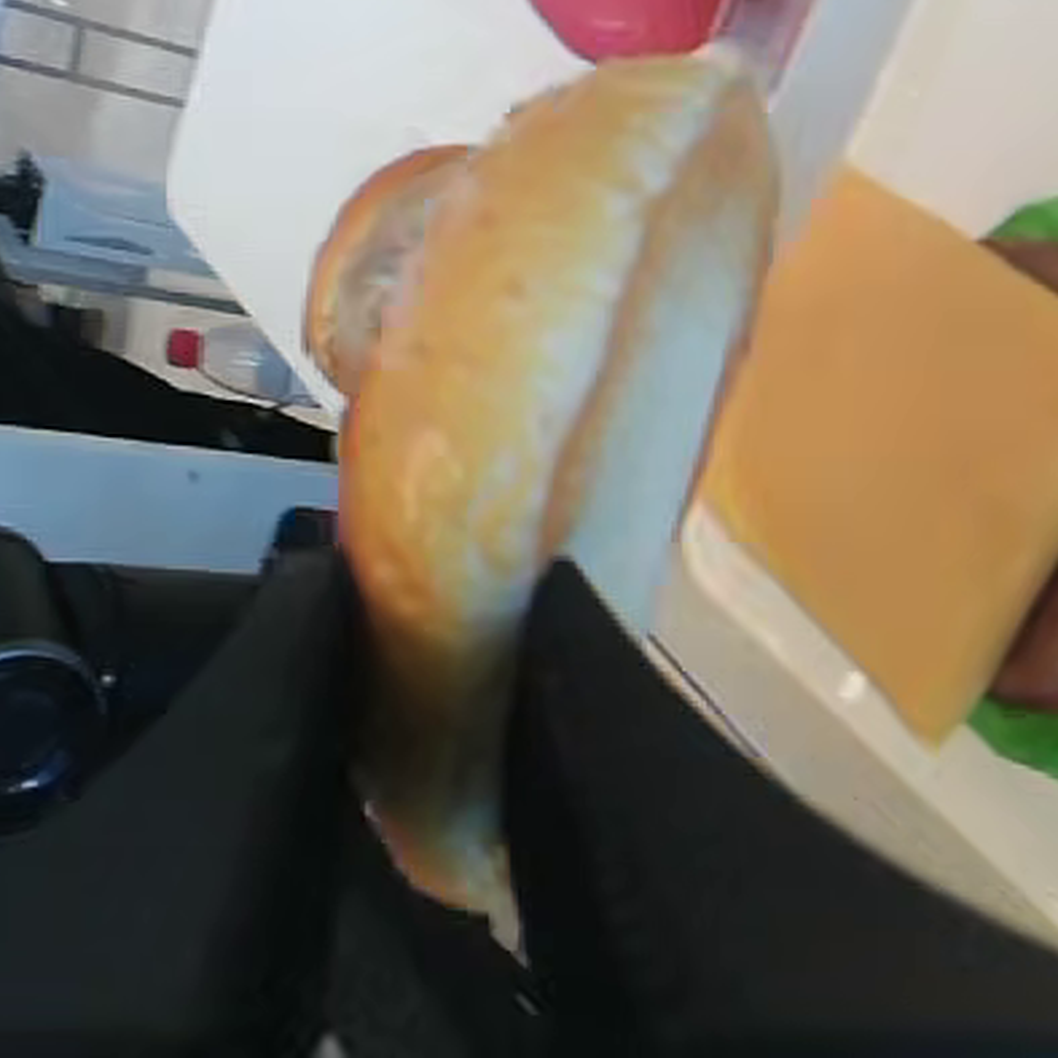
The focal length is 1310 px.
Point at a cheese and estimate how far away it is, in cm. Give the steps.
Position in the image: (927, 425)
Endpoints: (798, 599), (1015, 273)
Size in pixels = sqrt((1015 - 798)**2 + (599 - 273)**2) = 392 px
Actual size ~ 7.9 cm
Depth = focal length * actual size / size in pixels = 1310 * 7.9 / 392 = 26.4 cm
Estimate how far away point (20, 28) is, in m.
3.106
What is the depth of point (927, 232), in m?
0.262
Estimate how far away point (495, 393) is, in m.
0.102
